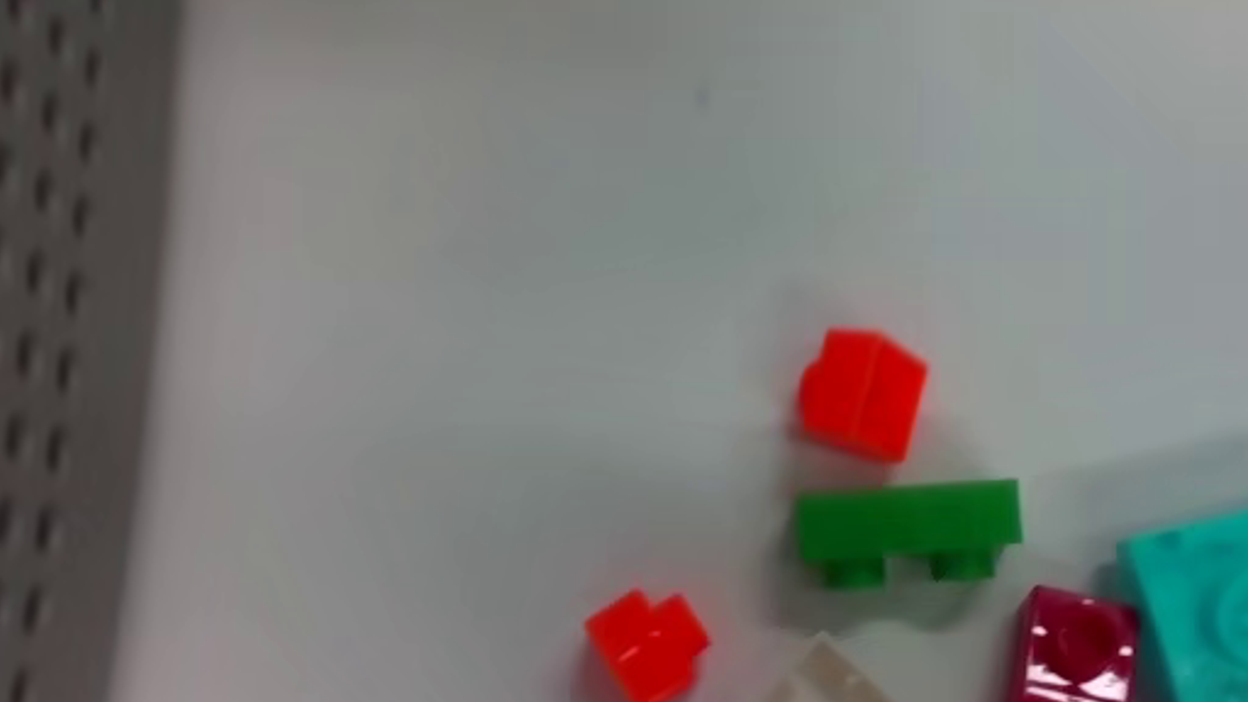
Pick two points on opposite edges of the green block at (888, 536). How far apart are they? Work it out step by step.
Physical size ≈ 3.1 cm
Edge pixels: (799, 543), (1020, 526)
Size in the image = √((1020 - 799)² + (543 - 526)²) = 222 px
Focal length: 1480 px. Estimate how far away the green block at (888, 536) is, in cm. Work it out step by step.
Depth = focal length · physical size / size in the image = 1480 · 3.1 / 222 = 20.7 cm
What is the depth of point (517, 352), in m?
0.23
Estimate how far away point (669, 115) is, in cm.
23.2
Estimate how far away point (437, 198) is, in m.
0.23
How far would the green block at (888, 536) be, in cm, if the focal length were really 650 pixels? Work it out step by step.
Depth = focal length · physical size / size in the image = 650 · 3.1 / 222 = 9.1 cm
